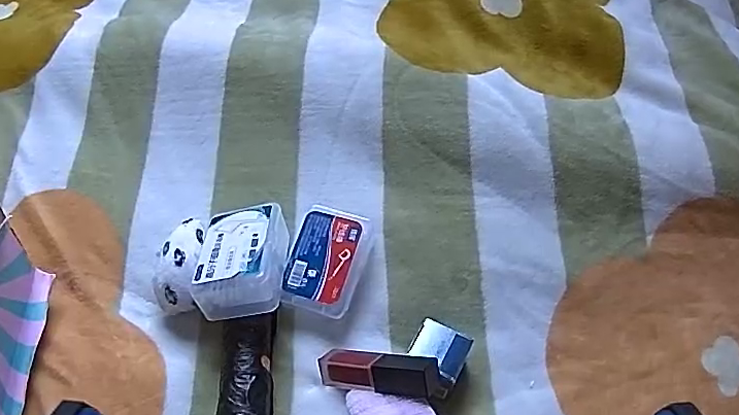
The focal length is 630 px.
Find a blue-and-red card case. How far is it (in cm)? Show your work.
Pixel: (328, 261)
Opposite edges: (309, 311), (343, 211)
Span in the image = √((343 − 309)² + (311 − 211)²) = 106 px
True span ≈ 7.9 cm
Depth = focal length × true span / span in the image = 630 × 7.9 / 106 = 47.0 cm
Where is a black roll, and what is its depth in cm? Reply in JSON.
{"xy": [245, 403], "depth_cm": 39.6}
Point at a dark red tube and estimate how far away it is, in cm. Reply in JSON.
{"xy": [390, 374], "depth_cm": 39.9}
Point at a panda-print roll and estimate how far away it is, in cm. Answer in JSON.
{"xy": [175, 274], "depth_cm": 43.7}
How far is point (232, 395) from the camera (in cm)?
39.9
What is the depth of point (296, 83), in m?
0.533
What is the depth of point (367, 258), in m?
0.479
